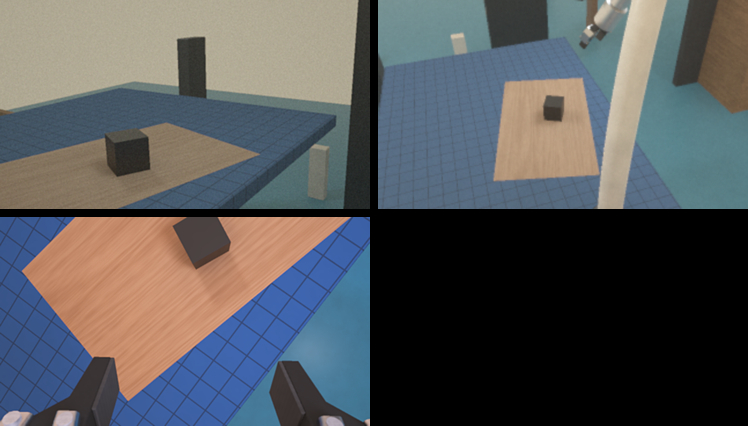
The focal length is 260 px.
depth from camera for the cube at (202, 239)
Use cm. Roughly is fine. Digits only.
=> 33
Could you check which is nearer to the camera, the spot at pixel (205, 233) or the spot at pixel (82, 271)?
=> spot at pixel (205, 233)
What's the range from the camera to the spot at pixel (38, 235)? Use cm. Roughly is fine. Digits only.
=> 42
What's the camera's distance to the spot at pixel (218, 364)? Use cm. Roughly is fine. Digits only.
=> 40
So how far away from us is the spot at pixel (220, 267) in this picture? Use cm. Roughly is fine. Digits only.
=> 39
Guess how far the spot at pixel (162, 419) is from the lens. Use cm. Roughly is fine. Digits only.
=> 41
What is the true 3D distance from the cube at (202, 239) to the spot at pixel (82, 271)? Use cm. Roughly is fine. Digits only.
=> 21
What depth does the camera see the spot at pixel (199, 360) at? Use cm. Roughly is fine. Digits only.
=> 40
